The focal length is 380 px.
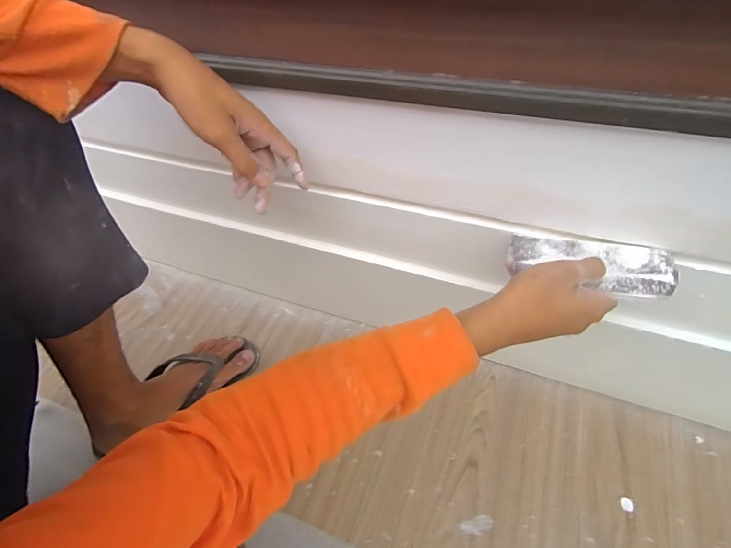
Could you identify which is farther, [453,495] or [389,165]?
[453,495]

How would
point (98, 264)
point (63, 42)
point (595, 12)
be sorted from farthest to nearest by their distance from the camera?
point (98, 264) > point (63, 42) > point (595, 12)

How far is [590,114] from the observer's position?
0.971 feet

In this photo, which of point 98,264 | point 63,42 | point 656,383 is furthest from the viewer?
point 656,383

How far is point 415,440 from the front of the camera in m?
0.55

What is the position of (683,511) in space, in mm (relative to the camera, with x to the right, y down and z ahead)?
(402, 301, 479)

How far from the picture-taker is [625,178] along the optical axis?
32.4cm

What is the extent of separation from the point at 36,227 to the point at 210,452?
0.26 meters

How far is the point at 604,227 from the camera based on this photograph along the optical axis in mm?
369

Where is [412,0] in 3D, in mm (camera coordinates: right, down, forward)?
(36, -207, 286)

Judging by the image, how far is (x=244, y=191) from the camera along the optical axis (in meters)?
0.42

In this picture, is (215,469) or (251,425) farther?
(251,425)

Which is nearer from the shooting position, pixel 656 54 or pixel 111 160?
pixel 656 54

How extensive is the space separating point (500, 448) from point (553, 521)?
10.0 cm

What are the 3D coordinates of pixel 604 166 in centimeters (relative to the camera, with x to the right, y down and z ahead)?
(20.4, -9.2, 32.3)

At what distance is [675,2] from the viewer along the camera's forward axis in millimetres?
232

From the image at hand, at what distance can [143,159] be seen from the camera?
1.914 feet

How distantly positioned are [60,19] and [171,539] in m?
0.37

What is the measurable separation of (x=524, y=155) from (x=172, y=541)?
397 mm

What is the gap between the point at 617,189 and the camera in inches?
13.12

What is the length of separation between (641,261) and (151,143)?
2.040 ft

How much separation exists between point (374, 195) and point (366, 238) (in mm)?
78

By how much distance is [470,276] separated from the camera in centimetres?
48.8
